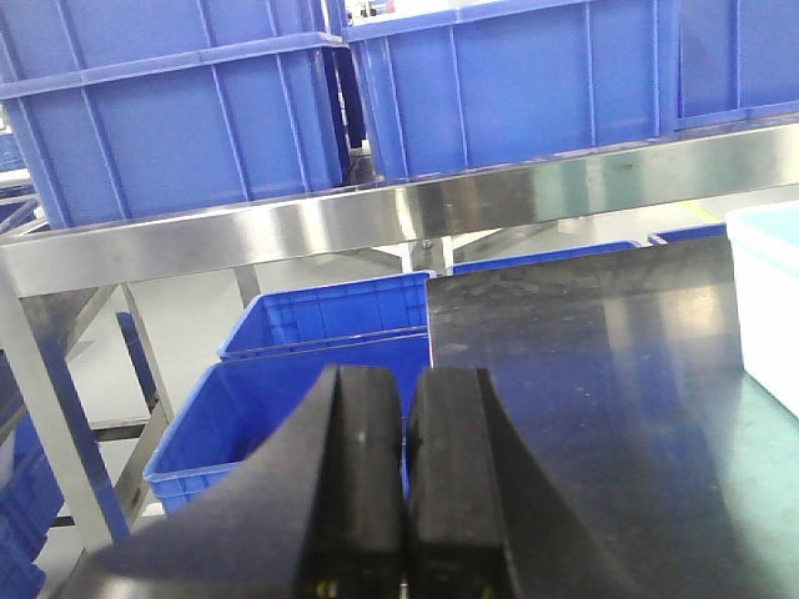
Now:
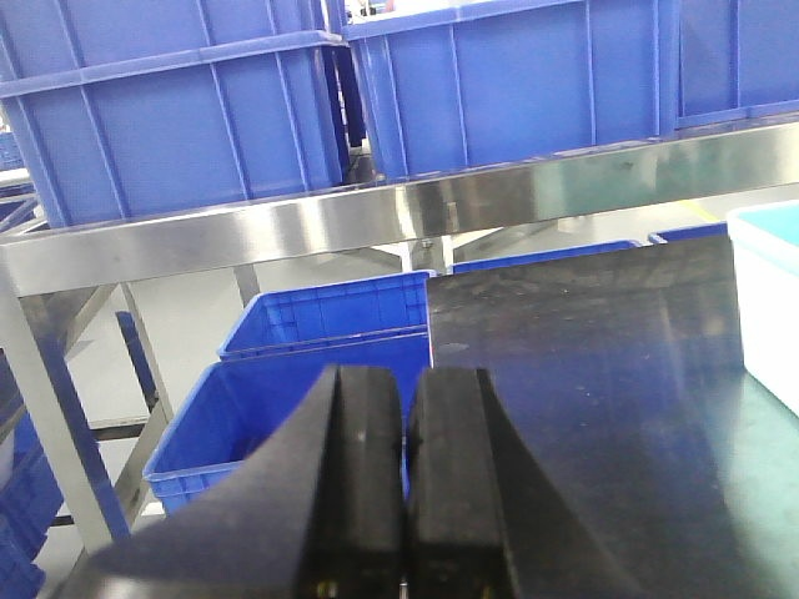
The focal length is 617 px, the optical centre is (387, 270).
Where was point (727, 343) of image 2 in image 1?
[726, 344]
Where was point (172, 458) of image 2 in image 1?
[173, 459]
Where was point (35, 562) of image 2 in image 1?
[35, 562]
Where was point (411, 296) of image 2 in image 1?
[411, 297]
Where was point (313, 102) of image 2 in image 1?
[314, 104]
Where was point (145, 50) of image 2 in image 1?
[146, 51]
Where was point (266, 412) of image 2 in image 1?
[266, 413]
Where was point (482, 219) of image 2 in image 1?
[482, 219]
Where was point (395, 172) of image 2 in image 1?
[395, 173]
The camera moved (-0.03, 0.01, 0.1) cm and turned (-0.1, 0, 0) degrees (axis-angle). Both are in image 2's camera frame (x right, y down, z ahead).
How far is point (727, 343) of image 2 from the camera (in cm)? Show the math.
Same point in image 1: (726, 344)
Lens distortion: small
With the camera's turn undone = (726, 344) rotated by (0.1, 0, 0) degrees = (726, 343)
Shift in x = 726 − 727 = -1 px, too small to triangulate
Estimated depth ≈ 43.7 cm
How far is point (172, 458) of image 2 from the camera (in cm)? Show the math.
Same point in image 1: (173, 459)
Lens distortion: small
With the camera's turn undone = (173, 459) rotated by (0.1, 0, 0) degrees = (173, 458)
Shift in x = 173 − 172 = 1 px, too small to triangulate
Estimated depth ≈ 86.3 cm
